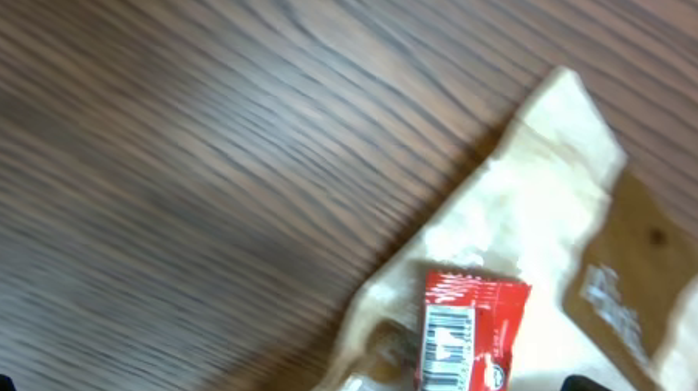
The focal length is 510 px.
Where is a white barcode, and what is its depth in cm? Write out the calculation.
Location: (448, 342)
Endpoints: (421, 357), (472, 362)
Size in the image = √((472 - 421)² + (362 - 357)²) = 51 px
Real size ≈ 1.6 cm
Distance = focal length × real size / size in the image = 510 × 1.6 / 51 = 16.0 cm
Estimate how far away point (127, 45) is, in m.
0.138
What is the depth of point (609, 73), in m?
0.169
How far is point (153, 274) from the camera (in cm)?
15.7
